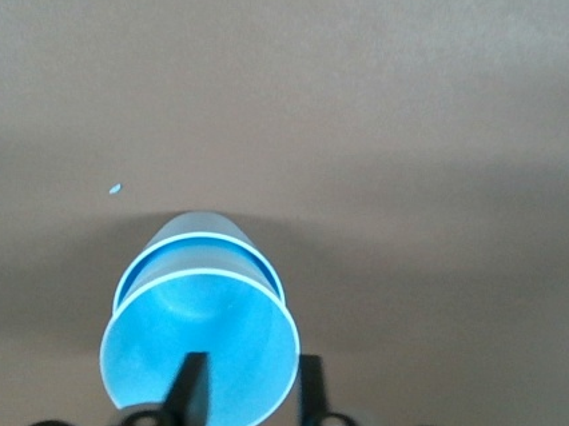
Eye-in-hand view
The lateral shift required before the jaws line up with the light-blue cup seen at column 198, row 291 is 4cm left.
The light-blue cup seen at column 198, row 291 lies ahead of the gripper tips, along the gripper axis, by 12cm.
